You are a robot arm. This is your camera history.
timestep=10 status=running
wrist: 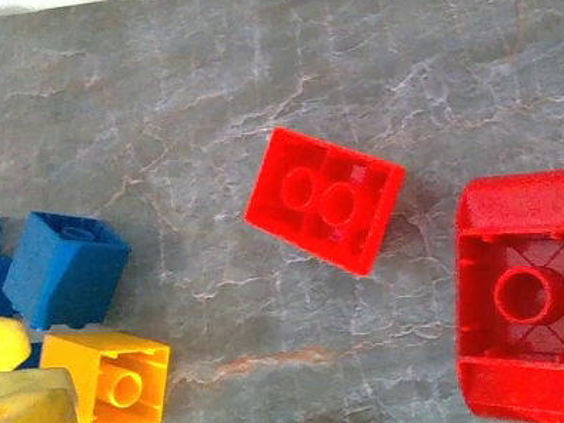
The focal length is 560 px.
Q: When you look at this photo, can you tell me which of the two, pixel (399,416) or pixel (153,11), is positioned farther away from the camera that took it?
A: pixel (153,11)
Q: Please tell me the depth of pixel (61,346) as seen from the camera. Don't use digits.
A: twenty-three centimetres
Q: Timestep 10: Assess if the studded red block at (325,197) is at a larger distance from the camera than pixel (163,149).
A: no
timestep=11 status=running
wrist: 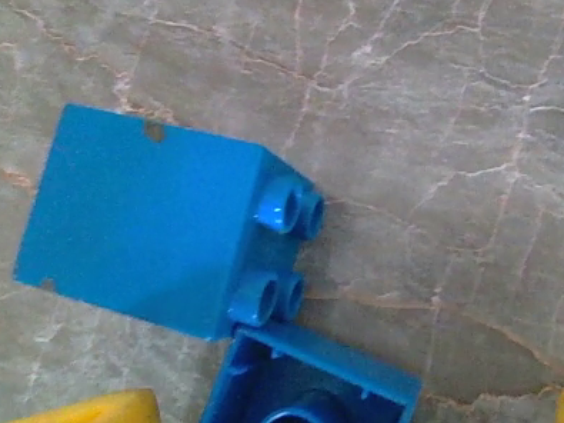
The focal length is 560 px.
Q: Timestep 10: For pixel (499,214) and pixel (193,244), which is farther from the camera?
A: pixel (193,244)
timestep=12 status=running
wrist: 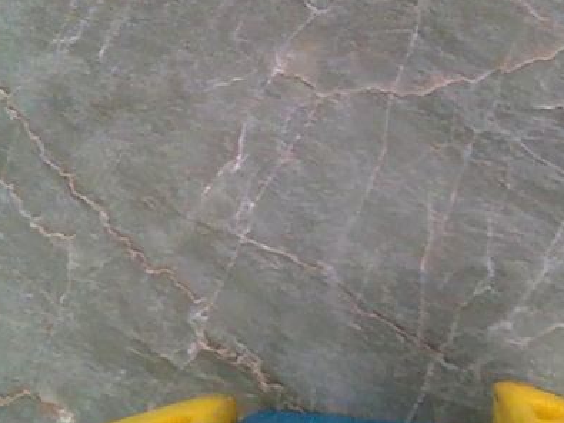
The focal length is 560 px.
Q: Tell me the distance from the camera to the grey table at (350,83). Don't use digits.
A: eleven centimetres
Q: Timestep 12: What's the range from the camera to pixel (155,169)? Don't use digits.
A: twelve centimetres
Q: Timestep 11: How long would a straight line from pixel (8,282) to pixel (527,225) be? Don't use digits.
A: twelve centimetres
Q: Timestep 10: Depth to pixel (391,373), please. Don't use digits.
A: sixteen centimetres
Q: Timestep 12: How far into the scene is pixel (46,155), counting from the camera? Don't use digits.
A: thirteen centimetres
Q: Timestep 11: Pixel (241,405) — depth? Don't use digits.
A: eleven centimetres
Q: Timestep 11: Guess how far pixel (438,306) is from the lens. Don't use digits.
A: eleven centimetres
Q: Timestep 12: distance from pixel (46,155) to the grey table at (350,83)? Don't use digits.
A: seven centimetres
